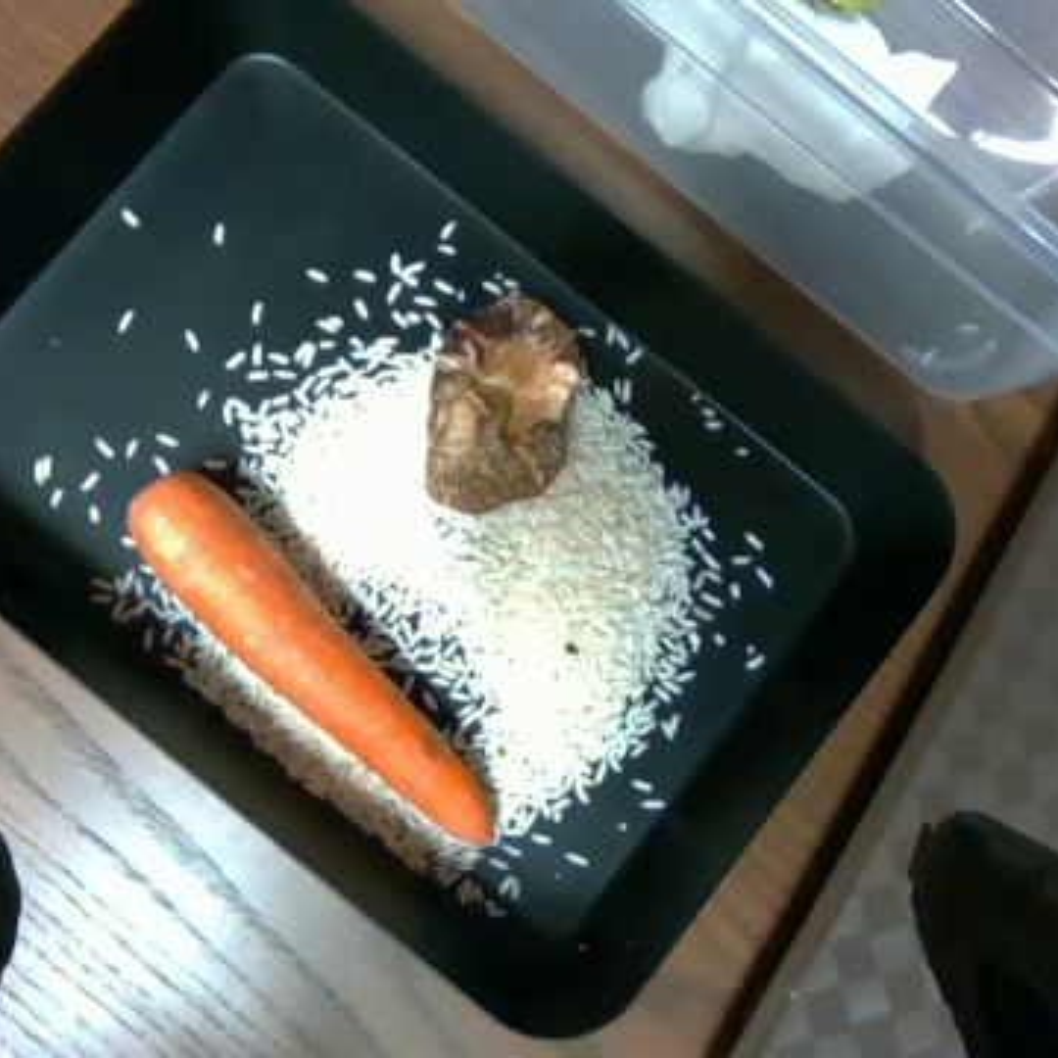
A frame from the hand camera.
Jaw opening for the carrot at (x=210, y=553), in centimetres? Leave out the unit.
2.4
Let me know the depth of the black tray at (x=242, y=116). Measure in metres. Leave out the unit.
0.296
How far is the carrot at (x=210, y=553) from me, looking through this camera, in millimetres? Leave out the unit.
253
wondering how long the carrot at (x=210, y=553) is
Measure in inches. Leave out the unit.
5.3
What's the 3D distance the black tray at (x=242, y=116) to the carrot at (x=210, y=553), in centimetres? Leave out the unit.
14.2
